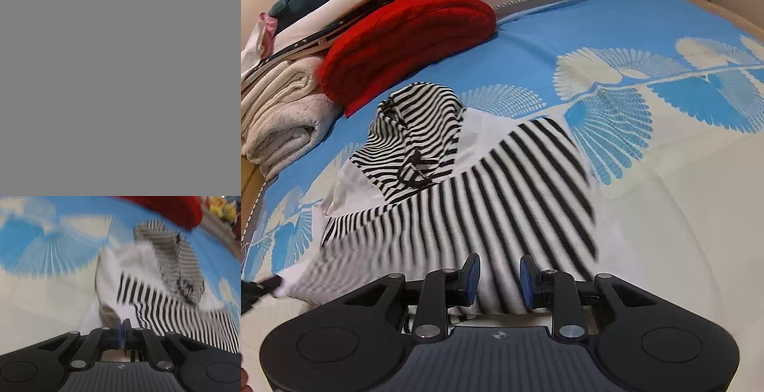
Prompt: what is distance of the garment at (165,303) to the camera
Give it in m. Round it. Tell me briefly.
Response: Estimated at 0.31 meters.

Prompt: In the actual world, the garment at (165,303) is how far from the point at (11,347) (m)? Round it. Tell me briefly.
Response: I get 0.30 meters.

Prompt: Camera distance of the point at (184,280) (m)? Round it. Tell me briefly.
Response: Maybe 0.38 meters.

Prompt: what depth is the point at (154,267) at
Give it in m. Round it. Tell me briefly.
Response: 0.34 meters or so.

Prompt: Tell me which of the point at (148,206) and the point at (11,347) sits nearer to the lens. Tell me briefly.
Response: The point at (11,347).

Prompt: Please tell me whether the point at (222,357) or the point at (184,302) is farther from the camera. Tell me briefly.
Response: Farther: the point at (184,302)

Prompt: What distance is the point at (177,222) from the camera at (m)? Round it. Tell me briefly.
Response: Its depth is about 0.67 meters.

